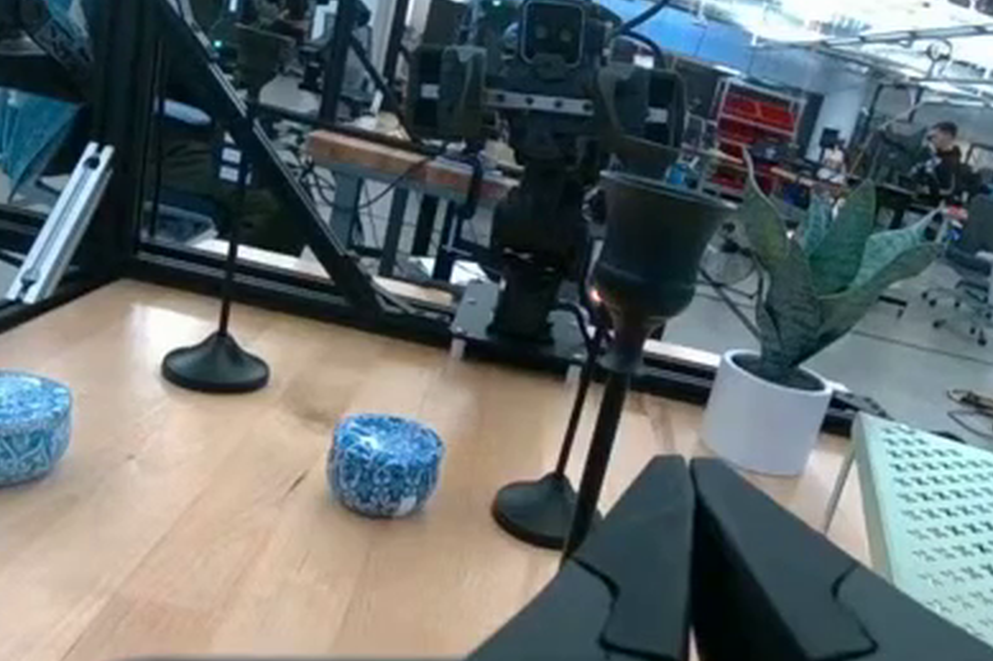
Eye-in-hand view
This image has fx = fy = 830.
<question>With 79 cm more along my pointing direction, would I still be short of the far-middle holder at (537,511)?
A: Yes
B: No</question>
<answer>B</answer>
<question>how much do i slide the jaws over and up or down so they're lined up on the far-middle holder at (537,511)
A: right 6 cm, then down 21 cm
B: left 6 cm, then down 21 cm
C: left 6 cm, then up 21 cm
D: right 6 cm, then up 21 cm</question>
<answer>B</answer>
